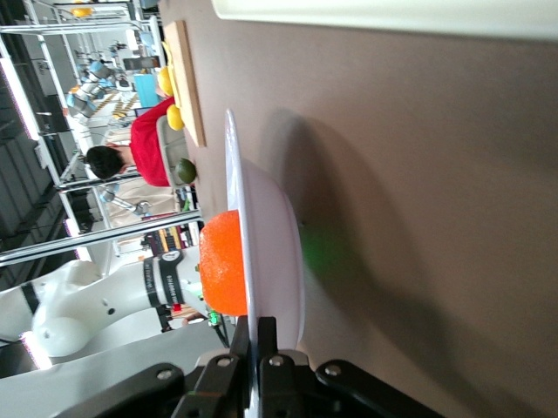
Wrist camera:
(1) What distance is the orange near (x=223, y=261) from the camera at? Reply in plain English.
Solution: From where the picture was taken, the orange near (x=223, y=261) is about 20.3 cm away.
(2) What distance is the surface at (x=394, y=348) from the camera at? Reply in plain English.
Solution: From where the picture was taken, the surface at (x=394, y=348) is about 16.4 cm away.
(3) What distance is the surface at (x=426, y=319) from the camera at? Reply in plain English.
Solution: From where the picture was taken, the surface at (x=426, y=319) is about 13.5 cm away.
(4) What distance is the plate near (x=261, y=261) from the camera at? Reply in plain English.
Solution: From where the picture was taken, the plate near (x=261, y=261) is about 15.7 cm away.
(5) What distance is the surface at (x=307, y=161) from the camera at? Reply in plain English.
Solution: From where the picture was taken, the surface at (x=307, y=161) is about 21.6 cm away.
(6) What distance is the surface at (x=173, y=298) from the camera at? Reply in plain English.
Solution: From where the picture was taken, the surface at (x=173, y=298) is about 74.3 cm away.
